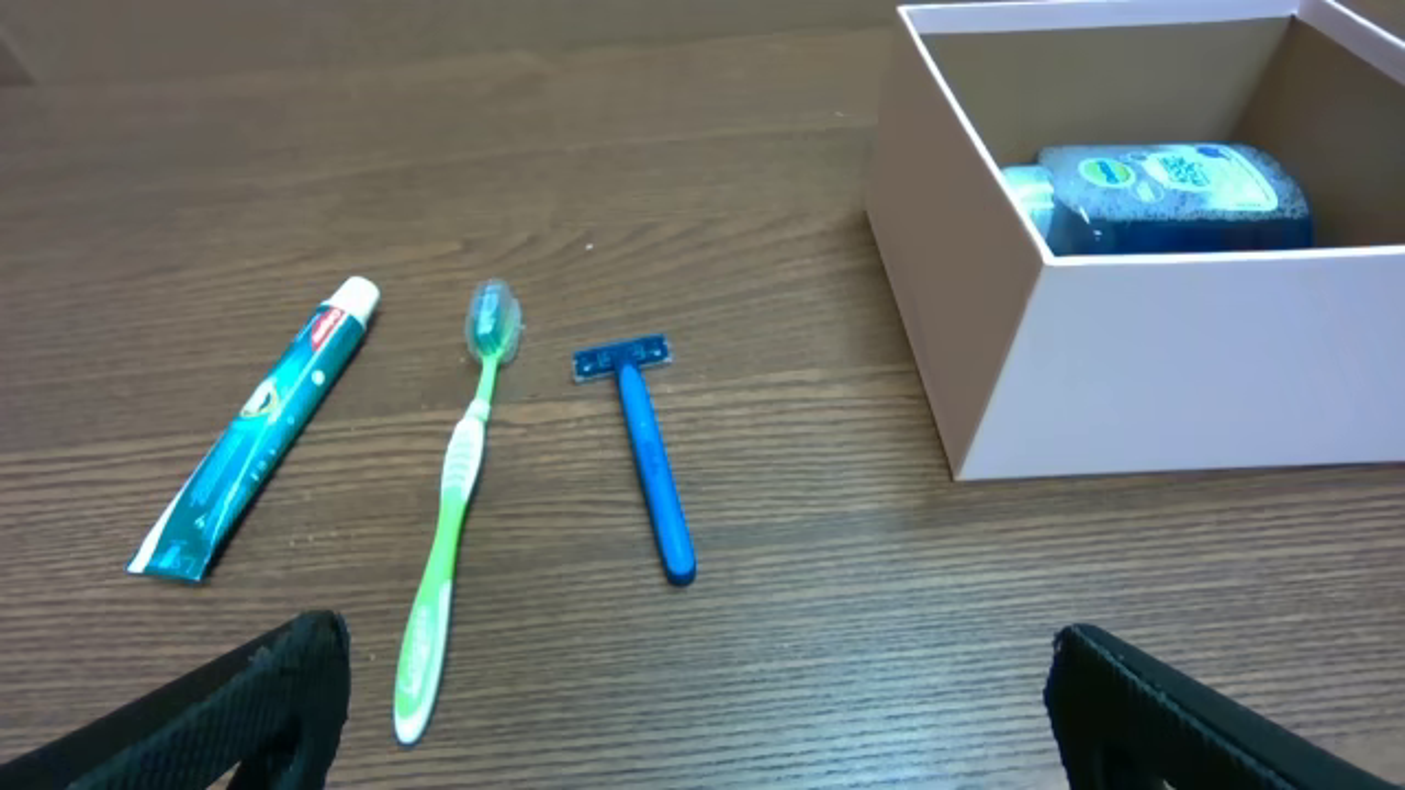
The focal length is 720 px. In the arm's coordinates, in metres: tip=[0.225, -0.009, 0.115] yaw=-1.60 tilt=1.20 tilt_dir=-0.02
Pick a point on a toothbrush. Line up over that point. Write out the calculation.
Toothbrush: at (495, 310)
Spot straight below the gripper: below the picture
Error right in the picture ≈ -0.093 m
Error up in the picture ≈ 0.196 m
Picture right, in the arm's axes = (cos(yaw), sin(yaw)) = (cos(-1.60), sin(-1.60)) = (-0.029, -1.000)
Picture up, in the arm's axes = (-sin(yaw), cos(yaw)) = (1.000, -0.029)
Move = error right × picture right + error up × picture up = -0.093 × (-0.029, -1.000) + 0.196 × (1.000, -0.029) = (0.199, 0.087) m
Goal = tip + move = (0.225, -0.009) + (0.199, 0.087) = (0.424, 0.078) m
Length of the move = √(0.199² + 0.087²) = 0.217 m
Lined up before the move (within 0.02 m)? 0.217 ≥ 0.02, so no
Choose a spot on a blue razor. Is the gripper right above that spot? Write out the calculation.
Blue razor: at (622, 358)
Spot straight below the gripper: below the picture
Error right in the picture ≈ -0.037 m
Error up in the picture ≈ 0.178 m
Picture right, in the arm's axes = (cos(yaw), sin(yaw)) = (cos(-1.60), sin(-1.60)) = (-0.029, -1.000)
Picture up, in the arm's axes = (-sin(yaw), cos(yaw)) = (1.000, -0.029)
Move = error right × picture right + error up × picture up = -0.037 × (-0.029, -1.000) + 0.178 × (1.000, -0.029) = (0.179, 0.032) m
Goal = tip + move = (0.225, -0.009) + (0.179, 0.032) = (0.404, 0.023) m
Length of the move = √(0.179² + 0.032²) = 0.182 m
Lined up (within 0.02 m)? 0.182 ≥ 0.02, so no
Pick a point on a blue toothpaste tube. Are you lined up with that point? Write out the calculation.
Blue toothpaste tube: at (192, 527)
Spot straight below the gripper: below the picture
Error right in the picture ≈ -0.182 m
Error up in the picture ≈ 0.095 m
Picture right, in the arm's axes = (cos(yaw), sin(yaw)) = (cos(-1.60), sin(-1.60)) = (-0.029, -1.000)
Picture up, in the arm's axes = (-sin(yaw), cos(yaw)) = (1.000, -0.029)
Move = error right × picture right + error up × picture up = -0.182 × (-0.029, -1.000) + 0.095 × (1.000, -0.029) = (0.100, 0.179) m
Goal = tip + move = (0.225, -0.009) + (0.100, 0.179) = (0.325, 0.170) m
Length of the move = √(0.100² + 0.179²) = 0.205 m
Lined up (within 0.02 m)? 0.205 ≥ 0.02, so no
